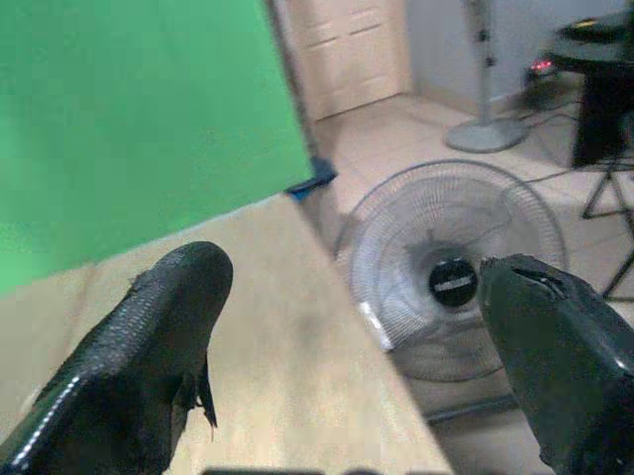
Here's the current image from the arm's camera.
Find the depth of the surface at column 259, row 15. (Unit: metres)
approximately 0.347 metres

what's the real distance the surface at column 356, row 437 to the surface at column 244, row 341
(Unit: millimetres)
approximately 102 millimetres

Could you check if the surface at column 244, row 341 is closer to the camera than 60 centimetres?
yes

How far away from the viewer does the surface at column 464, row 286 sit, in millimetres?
approximately 732 millimetres

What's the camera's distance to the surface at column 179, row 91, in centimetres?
approximately 35.7 centimetres

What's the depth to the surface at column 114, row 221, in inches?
approximately 15.5 inches

